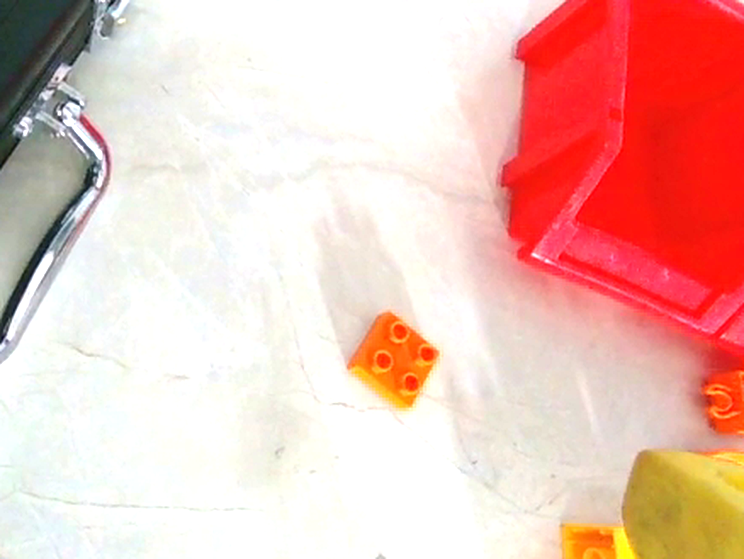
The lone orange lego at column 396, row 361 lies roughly 0.205 metres from the fingertips.
